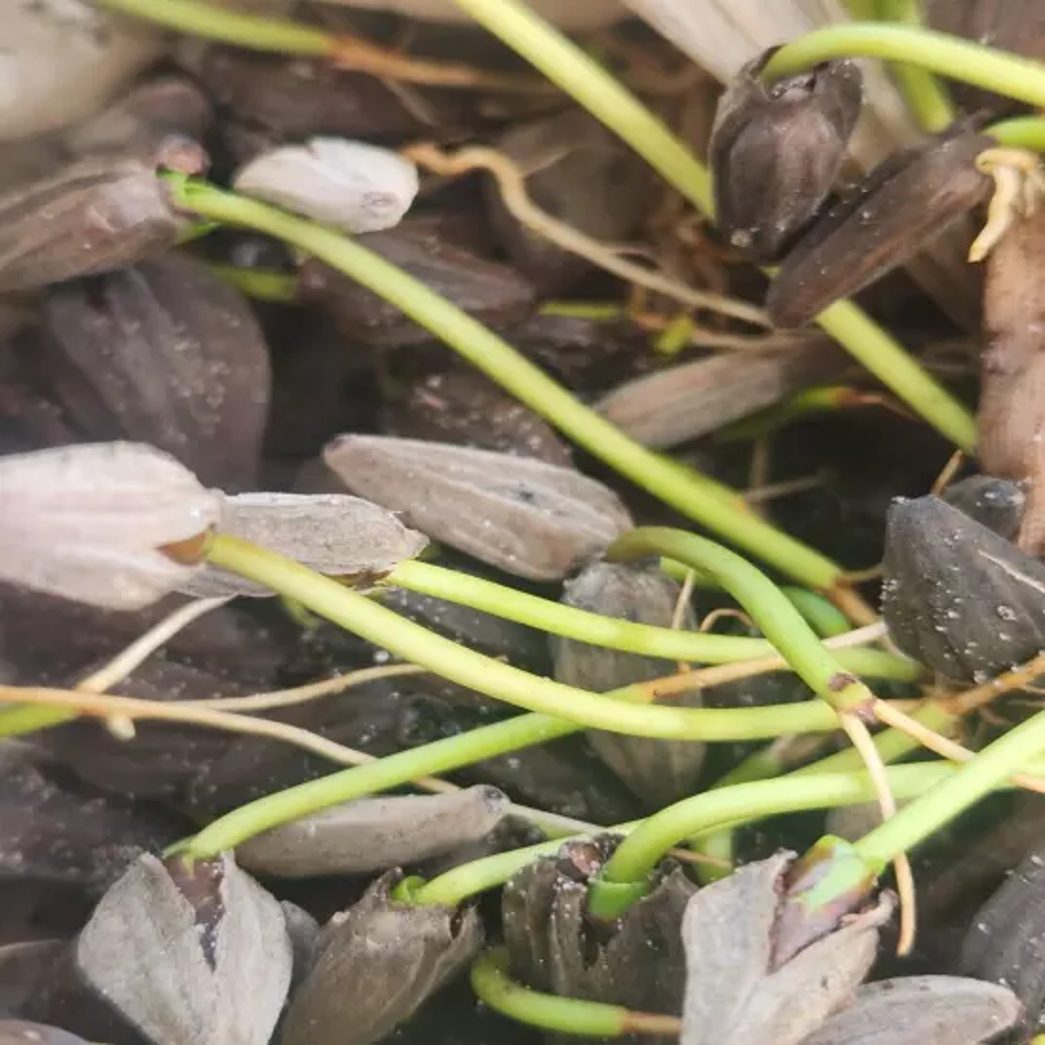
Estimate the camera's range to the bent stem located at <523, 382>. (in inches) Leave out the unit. 2
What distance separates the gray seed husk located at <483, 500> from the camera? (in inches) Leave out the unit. 2
